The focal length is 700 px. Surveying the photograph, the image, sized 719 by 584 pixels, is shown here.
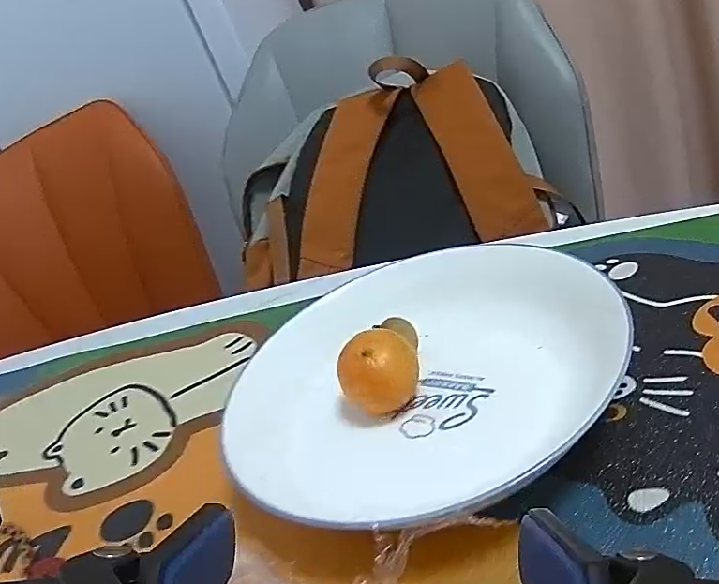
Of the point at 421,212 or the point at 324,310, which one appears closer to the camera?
the point at 324,310

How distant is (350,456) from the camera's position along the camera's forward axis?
342mm

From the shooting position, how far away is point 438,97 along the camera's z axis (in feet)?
2.438

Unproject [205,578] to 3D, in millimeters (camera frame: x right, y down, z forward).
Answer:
(-27, 49, 112)

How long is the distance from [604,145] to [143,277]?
1.017 metres

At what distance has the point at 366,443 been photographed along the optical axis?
0.346m

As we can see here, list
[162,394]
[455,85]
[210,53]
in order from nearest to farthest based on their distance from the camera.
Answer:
[162,394], [455,85], [210,53]

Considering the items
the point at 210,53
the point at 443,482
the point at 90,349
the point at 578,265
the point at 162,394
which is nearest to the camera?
the point at 443,482

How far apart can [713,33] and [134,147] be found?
3.830 feet

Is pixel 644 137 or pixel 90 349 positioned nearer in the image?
pixel 90 349

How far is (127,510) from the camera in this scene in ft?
1.243

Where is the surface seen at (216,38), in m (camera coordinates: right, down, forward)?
(-0.229, -0.409, 1.058)

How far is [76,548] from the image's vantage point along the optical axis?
14.30 inches

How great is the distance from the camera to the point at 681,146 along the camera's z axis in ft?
4.737

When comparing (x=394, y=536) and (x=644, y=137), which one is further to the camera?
(x=644, y=137)

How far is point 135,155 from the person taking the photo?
3.476ft

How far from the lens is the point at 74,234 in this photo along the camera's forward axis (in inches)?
44.21

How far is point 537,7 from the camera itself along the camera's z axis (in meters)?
0.729

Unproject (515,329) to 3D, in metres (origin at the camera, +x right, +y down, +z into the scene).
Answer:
(0.085, 0.020, 0.376)

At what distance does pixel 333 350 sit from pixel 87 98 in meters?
0.939

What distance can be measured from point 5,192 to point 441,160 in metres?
0.794

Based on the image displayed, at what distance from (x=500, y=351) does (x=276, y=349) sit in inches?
4.94

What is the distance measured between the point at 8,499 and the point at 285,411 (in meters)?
0.233
